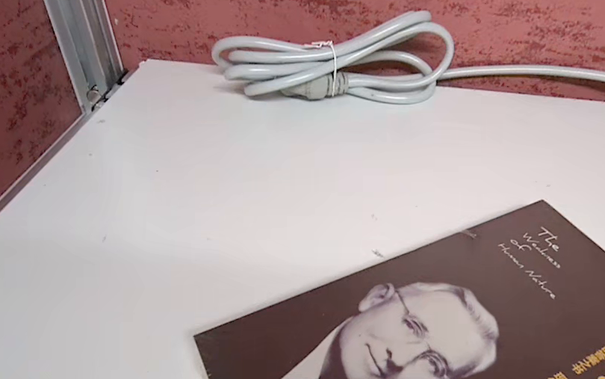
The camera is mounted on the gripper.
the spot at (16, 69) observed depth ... 43.0 centimeters
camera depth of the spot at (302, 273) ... 26.9 centimeters
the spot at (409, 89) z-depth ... 41.8 centimeters
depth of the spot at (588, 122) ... 37.8 centimeters
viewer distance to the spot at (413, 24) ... 39.1 centimeters
